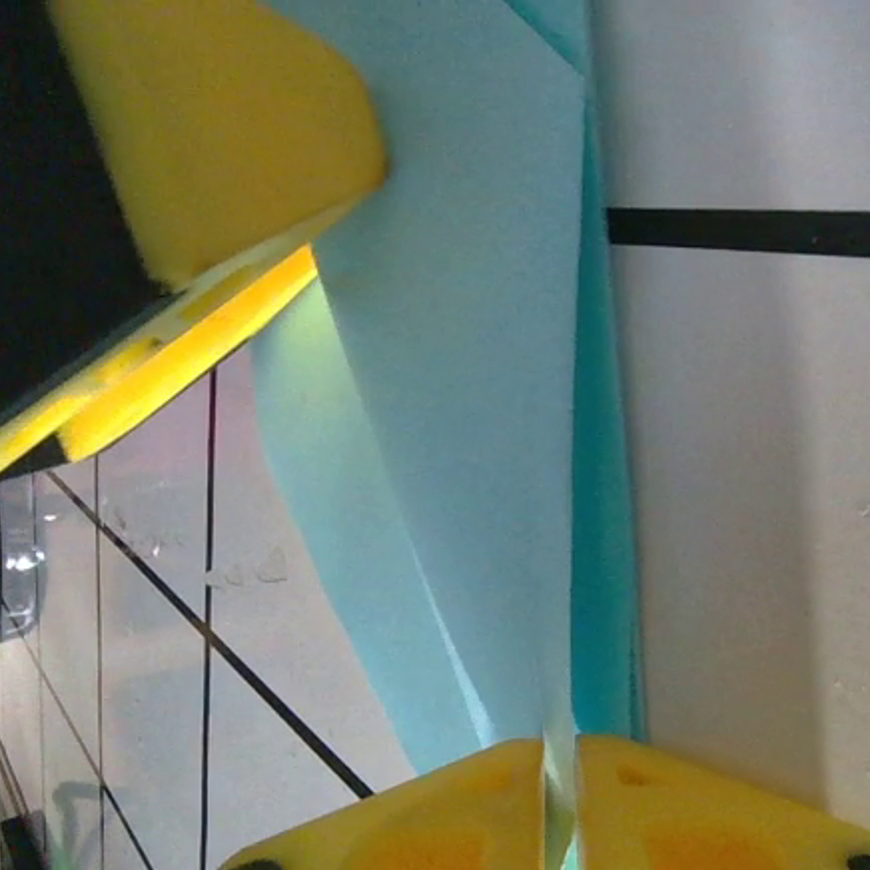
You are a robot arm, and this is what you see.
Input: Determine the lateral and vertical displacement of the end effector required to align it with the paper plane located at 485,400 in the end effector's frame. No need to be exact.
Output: 1 cm to the left / 4 cm up
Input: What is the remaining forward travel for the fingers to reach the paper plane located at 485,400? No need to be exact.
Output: approx. 3 cm
